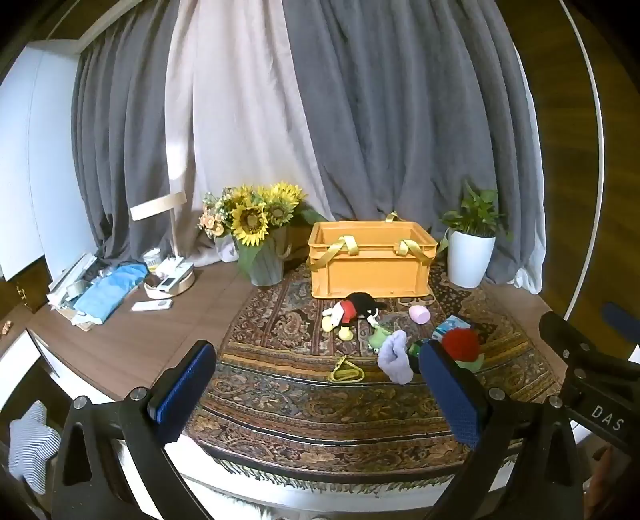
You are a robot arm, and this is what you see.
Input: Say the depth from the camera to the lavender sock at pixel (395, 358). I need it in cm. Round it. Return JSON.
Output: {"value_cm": 35}
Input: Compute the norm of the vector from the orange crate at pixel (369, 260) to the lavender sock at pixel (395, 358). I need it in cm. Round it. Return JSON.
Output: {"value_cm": 25}
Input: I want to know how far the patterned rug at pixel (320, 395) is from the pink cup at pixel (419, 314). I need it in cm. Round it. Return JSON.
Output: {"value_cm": 26}
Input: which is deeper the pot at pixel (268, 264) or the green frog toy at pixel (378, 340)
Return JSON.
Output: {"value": "pot"}
